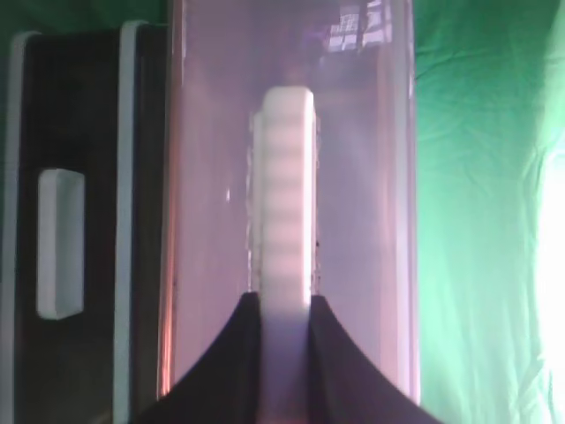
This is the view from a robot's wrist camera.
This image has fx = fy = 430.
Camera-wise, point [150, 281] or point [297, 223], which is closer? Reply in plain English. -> Between point [150, 281] and point [297, 223], the lens is nearest to point [297, 223].
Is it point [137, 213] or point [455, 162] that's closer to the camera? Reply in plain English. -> Comparing point [137, 213] and point [455, 162], the smaller distance from the camera belongs to point [137, 213].
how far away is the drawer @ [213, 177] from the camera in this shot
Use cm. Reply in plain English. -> Relative to the camera, the drawer @ [213, 177] sits at a depth of 28.9 centimeters.
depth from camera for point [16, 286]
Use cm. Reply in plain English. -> Point [16, 286] sits 31.3 centimeters from the camera.
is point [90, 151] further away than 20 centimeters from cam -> Yes
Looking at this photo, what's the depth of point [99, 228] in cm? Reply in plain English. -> Measured from the camera, point [99, 228] is 30.7 centimeters away.
